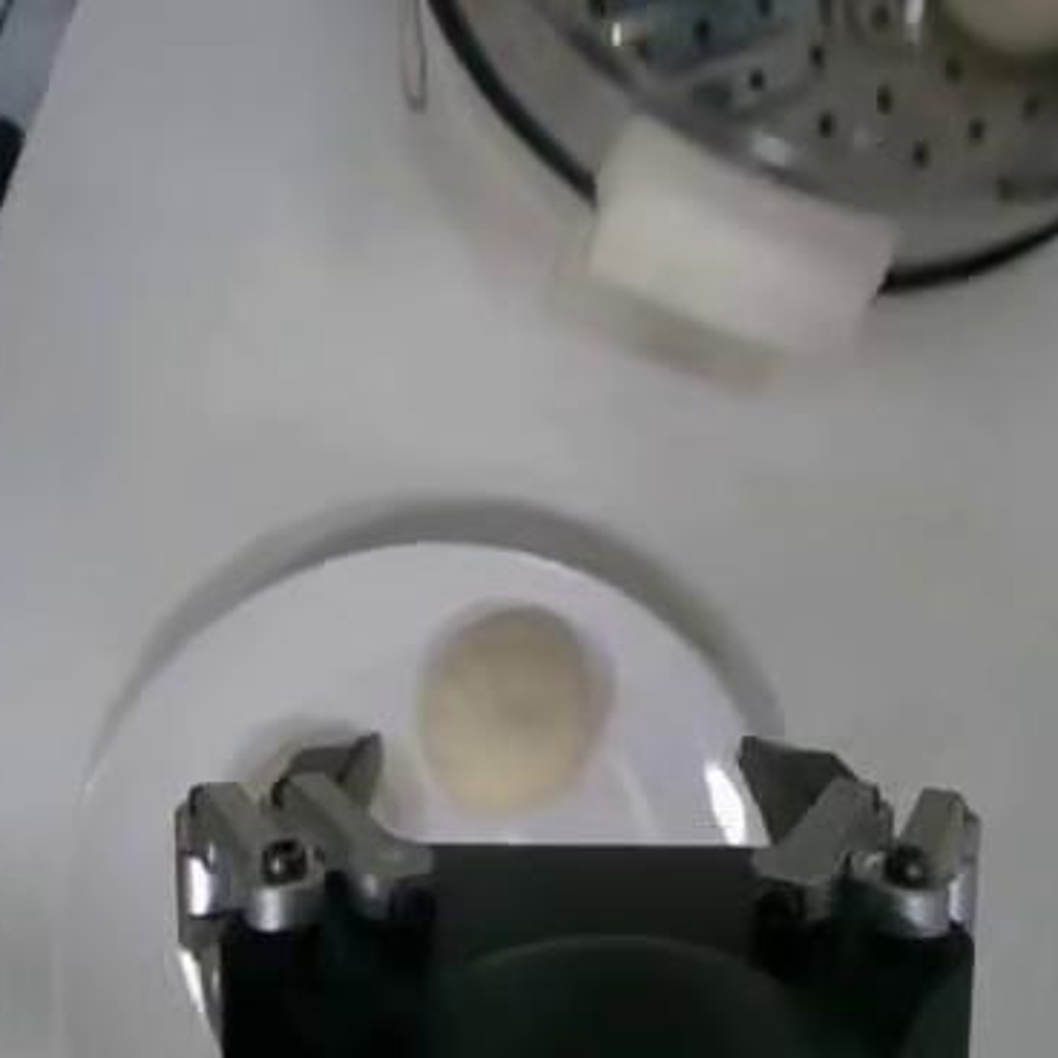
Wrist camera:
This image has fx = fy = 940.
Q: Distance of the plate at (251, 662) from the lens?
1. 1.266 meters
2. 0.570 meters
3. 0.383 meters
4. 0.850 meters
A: 3
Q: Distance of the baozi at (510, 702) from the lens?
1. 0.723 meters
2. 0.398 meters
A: 2
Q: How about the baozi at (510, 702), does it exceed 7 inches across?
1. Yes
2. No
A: 2
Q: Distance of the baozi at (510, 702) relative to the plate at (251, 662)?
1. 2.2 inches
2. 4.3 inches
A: 2
